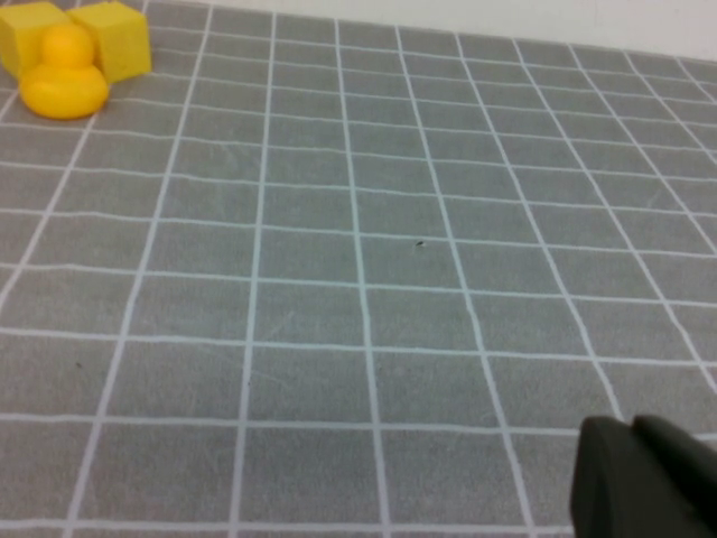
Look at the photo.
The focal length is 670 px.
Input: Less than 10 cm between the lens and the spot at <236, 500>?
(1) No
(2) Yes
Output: 1
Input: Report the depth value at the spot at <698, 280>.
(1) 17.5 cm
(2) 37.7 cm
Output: 2
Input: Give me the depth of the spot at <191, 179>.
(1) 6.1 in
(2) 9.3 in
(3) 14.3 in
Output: 3
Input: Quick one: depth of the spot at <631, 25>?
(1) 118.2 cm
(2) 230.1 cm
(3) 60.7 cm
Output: 3
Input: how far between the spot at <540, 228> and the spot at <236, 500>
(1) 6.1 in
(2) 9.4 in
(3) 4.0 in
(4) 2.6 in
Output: 2
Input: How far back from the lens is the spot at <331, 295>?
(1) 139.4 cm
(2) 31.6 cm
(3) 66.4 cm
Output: 2
